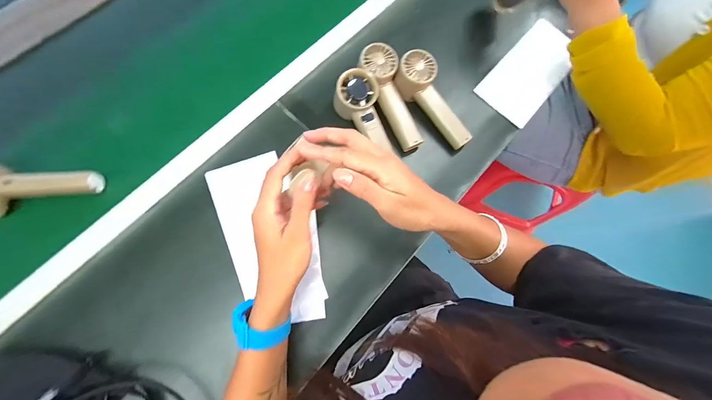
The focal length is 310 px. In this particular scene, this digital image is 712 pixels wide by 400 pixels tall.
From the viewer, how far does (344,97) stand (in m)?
0.429

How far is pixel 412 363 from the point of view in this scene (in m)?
0.291

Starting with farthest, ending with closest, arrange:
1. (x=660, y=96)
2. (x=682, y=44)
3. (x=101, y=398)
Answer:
(x=682, y=44)
(x=660, y=96)
(x=101, y=398)

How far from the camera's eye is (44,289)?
0.386 meters

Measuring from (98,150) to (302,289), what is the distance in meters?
0.388

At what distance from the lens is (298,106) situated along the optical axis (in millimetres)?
473

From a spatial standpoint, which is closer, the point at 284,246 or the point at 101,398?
the point at 284,246

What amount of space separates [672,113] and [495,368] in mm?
470

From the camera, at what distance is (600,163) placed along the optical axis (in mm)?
645

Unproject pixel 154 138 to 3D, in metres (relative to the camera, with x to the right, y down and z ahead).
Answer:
(-0.360, -0.109, 0.551)

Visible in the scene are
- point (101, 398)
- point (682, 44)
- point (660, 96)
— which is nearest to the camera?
point (101, 398)

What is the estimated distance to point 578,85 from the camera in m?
0.515

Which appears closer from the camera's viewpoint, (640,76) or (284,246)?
(284,246)

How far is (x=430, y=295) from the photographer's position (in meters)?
0.534

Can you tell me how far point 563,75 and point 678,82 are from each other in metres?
0.142

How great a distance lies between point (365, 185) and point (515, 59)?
44.1 cm

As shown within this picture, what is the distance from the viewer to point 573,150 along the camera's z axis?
0.648 m

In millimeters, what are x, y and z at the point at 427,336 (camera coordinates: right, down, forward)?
(67, 128, 288)

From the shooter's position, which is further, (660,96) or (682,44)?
(682,44)

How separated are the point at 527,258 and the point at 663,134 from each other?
314 millimetres

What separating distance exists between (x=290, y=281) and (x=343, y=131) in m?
0.154

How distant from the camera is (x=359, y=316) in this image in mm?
413

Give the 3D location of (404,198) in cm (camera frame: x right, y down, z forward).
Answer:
(4.3, -0.2, 27.7)
